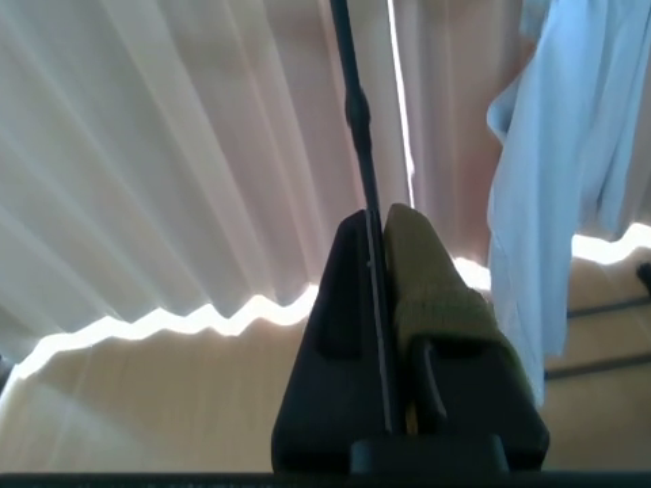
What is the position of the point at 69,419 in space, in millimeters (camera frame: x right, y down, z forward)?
(-741, 511, 1312)

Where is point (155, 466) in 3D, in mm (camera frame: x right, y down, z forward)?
(-443, 584, 1168)

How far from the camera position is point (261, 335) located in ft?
4.455

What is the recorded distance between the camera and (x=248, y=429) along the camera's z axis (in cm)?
117.7

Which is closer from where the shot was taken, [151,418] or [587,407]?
[587,407]

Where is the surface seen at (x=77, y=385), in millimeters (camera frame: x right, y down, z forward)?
(-756, 435, 1382)

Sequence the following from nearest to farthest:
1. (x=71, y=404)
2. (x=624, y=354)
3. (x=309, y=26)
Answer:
(x=309, y=26) → (x=624, y=354) → (x=71, y=404)

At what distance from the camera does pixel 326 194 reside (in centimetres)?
109.2

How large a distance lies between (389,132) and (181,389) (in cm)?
93.4

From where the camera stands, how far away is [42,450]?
126.8 cm

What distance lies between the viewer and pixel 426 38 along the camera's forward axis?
0.823 m

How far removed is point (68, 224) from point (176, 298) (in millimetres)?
371

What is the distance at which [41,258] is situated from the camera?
48.03 inches

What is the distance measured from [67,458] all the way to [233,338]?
540 millimetres

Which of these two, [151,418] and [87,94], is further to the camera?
[151,418]

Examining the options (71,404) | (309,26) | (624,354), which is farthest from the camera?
(71,404)

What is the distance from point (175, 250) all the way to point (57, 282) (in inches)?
14.96

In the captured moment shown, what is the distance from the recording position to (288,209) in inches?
44.30

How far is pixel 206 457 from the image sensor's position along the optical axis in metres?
1.154

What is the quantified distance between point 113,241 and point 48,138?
0.308 metres

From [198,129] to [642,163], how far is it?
1.045 meters

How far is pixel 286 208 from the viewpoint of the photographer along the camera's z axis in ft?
3.678

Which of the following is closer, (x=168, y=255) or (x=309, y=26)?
(x=309, y=26)
